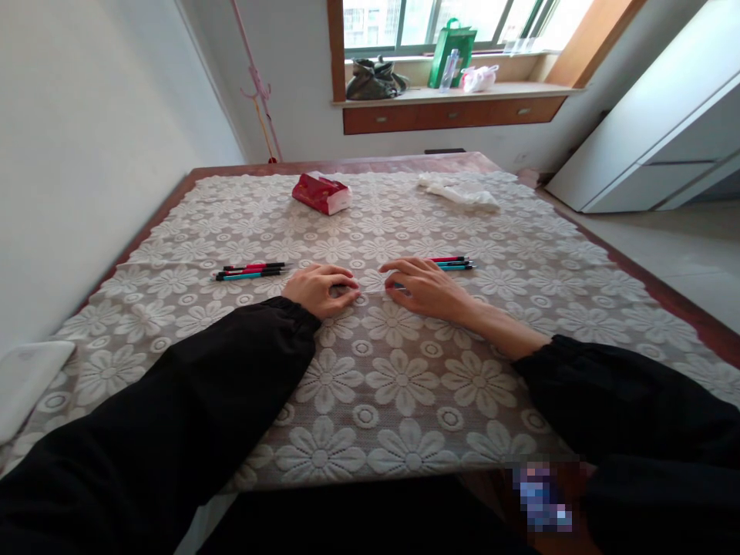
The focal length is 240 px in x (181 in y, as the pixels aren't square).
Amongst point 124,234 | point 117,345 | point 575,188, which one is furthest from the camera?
point 575,188

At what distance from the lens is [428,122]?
158.1 cm

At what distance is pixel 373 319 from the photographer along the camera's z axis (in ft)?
1.209

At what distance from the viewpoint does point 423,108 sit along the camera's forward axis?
149.8 centimetres

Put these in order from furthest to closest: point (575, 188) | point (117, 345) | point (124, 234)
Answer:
1. point (575, 188)
2. point (124, 234)
3. point (117, 345)

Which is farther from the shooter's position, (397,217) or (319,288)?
(397,217)

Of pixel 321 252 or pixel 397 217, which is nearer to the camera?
pixel 321 252

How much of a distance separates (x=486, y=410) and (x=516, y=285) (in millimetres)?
256

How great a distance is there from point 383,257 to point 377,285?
0.084 metres

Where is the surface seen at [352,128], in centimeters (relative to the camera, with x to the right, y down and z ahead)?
(-11.9, -125.6, 151.2)

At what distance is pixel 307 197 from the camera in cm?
54.6

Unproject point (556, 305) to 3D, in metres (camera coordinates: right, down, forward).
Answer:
(0.288, 0.057, 0.408)

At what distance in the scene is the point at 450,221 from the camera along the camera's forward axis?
553mm

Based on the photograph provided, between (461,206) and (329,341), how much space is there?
0.511m

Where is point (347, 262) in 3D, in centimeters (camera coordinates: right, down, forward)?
(-4.6, -3.9, 45.2)

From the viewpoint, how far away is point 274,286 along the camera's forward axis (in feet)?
1.325

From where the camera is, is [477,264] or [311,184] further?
[311,184]

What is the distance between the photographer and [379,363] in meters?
0.324

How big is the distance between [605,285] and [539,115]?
1831mm

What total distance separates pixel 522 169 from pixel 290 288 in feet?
7.772

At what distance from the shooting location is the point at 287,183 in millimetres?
658

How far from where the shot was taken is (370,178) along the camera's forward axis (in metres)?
0.693

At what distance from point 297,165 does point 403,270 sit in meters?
0.690
